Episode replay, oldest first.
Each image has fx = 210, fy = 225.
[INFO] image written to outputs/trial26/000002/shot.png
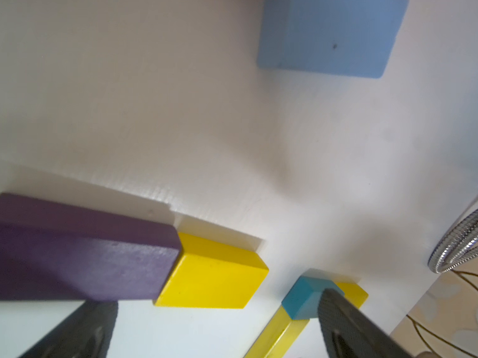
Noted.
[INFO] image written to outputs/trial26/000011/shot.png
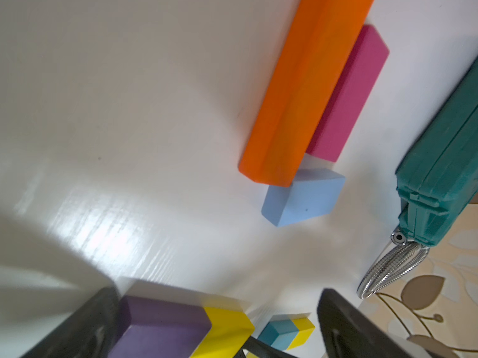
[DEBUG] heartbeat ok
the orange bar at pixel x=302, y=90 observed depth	3.6 inches.
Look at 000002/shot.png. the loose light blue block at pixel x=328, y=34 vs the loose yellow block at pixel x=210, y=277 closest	The loose light blue block.
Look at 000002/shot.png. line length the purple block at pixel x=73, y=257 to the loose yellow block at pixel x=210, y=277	2.3 inches.
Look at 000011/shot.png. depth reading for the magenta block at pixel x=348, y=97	4.5 inches.
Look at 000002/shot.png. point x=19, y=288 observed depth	2.4 inches.
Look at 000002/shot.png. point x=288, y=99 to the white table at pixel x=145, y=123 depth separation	1.0 inches.
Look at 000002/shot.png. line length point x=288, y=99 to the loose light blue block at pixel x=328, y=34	1.0 inches.
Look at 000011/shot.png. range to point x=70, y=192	2.5 inches.
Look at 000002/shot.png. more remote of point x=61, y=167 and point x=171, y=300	Point x=171, y=300.
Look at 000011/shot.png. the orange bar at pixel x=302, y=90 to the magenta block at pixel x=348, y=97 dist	1.5 inches.
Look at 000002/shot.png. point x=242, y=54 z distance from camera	3.1 inches.
